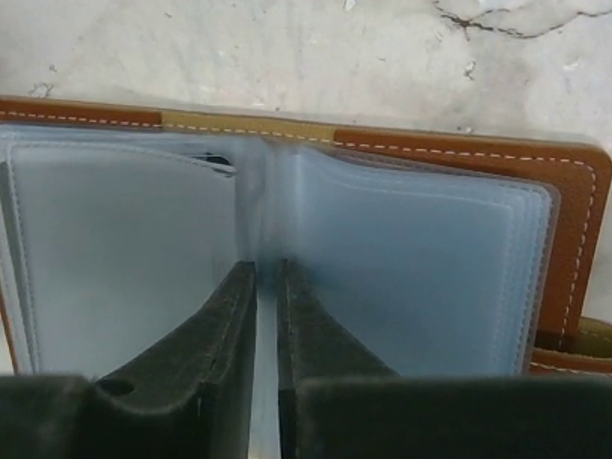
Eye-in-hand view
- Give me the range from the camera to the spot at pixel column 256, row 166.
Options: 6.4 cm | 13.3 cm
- 13.3 cm
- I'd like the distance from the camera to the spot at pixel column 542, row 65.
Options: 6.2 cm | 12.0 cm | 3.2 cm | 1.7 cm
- 12.0 cm
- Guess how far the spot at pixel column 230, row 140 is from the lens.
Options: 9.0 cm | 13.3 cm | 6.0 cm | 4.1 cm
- 13.3 cm
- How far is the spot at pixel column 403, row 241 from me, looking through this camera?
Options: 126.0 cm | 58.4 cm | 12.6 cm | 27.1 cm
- 12.6 cm
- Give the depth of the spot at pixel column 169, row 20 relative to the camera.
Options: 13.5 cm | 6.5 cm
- 13.5 cm
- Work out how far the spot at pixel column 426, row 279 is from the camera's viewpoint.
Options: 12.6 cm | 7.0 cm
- 12.6 cm
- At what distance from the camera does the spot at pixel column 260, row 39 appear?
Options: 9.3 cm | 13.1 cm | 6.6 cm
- 13.1 cm
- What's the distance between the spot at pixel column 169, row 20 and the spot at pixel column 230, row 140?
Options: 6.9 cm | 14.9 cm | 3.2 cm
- 3.2 cm
